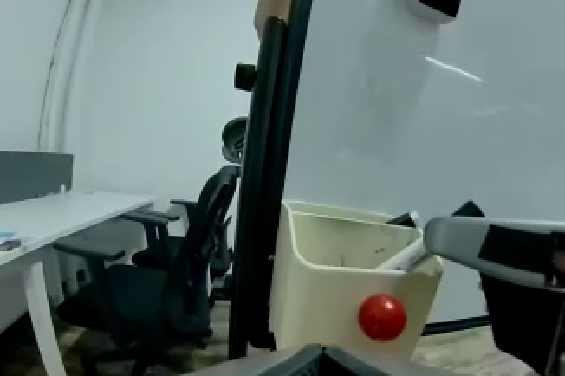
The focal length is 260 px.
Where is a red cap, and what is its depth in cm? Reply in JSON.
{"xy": [383, 316], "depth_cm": 15.6}
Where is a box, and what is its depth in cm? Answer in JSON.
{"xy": [328, 279], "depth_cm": 15.9}
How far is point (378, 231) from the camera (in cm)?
22.0
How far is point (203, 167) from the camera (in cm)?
180.7
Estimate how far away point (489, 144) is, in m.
0.296
